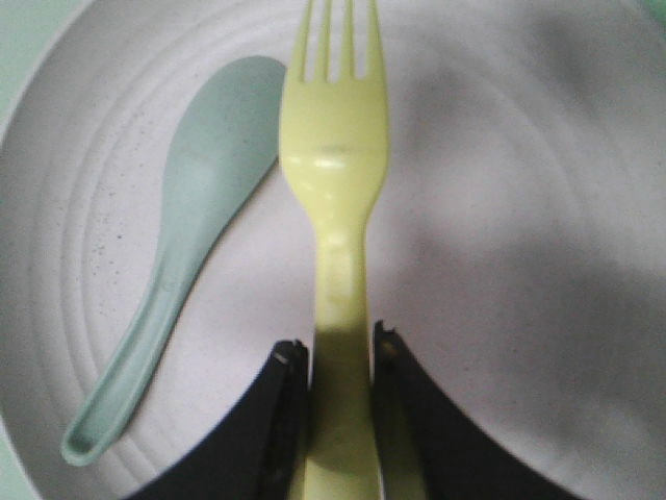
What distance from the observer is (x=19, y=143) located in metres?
0.163

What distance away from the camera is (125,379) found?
177 mm

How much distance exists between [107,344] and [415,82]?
138 mm

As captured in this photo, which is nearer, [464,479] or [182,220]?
[464,479]

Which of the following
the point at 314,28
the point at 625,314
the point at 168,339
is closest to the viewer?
the point at 314,28

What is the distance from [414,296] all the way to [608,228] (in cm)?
6.0

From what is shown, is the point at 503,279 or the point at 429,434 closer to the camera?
the point at 429,434

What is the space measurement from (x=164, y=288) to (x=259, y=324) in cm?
3.5

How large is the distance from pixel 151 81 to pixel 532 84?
120 millimetres

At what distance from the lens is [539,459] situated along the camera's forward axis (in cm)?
15.8

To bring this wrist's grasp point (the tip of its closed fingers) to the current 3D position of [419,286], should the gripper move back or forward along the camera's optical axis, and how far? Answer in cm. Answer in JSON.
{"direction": "forward", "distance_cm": 4.8}

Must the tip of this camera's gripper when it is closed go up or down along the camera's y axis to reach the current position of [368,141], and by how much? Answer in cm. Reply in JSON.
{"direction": "up", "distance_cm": 5.3}

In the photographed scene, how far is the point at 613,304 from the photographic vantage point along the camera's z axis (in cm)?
15.3

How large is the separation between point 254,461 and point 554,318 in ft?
0.386

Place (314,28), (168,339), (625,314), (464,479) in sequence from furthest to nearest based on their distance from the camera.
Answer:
(168,339)
(625,314)
(314,28)
(464,479)

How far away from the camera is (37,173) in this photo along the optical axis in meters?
0.169

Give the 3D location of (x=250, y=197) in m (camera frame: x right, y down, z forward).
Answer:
(-0.027, -0.014, 0.174)

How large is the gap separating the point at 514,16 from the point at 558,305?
0.087 m

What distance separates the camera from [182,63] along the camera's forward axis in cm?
16.8

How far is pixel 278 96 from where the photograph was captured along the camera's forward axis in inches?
6.41

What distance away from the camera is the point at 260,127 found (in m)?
0.160

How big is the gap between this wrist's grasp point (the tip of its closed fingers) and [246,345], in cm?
6.8

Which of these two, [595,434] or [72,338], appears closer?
[595,434]

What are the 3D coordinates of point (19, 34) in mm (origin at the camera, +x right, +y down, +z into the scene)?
(-118, -77, 197)

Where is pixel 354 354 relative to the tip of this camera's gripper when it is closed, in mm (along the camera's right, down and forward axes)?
(2, -8, -11)

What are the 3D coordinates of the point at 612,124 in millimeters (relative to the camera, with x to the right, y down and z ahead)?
(80, -32, 146)

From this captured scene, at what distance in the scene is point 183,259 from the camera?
0.559 ft
